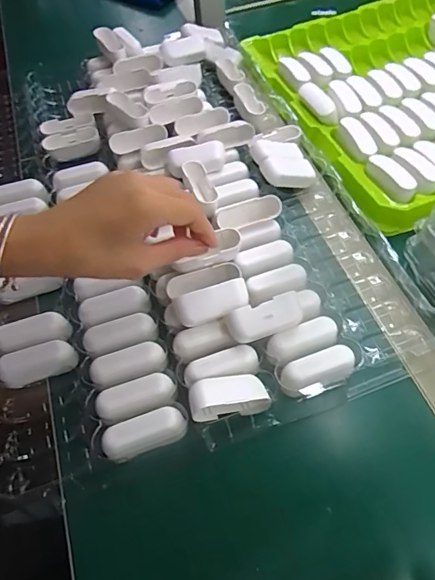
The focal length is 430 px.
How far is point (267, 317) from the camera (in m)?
0.359
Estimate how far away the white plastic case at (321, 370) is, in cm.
36.3
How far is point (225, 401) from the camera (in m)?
0.332
